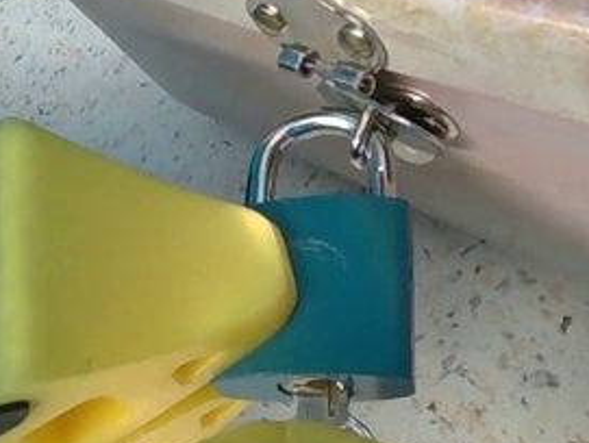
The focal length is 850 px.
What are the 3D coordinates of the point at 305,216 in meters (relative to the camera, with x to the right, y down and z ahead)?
(0.001, -0.001, 0.107)

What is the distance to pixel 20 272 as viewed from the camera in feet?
0.290

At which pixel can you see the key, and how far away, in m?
(331, 389), 0.102 m

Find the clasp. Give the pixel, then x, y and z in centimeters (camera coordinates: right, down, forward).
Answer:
[309, 22], at (0.2, -2.5, 10.7)

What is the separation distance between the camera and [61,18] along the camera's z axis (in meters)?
0.322

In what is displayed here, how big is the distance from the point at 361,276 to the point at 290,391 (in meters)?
0.016

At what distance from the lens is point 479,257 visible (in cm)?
18.9

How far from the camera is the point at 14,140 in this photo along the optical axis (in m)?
0.096

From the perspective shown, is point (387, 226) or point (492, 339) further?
point (492, 339)

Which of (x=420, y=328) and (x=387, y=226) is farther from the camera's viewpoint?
(x=420, y=328)

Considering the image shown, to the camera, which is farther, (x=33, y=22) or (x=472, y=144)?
(x=33, y=22)

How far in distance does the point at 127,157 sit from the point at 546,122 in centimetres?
18.8

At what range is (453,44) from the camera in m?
0.091

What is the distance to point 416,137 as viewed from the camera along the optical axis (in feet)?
0.388

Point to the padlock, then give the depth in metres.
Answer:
[342, 283], 0.104 metres

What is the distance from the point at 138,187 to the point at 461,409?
4.07 inches

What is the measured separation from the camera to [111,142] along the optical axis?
276 millimetres

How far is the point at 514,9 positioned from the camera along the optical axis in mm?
81

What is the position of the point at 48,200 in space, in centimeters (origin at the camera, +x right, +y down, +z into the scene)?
(-2.7, -0.2, 9.4)
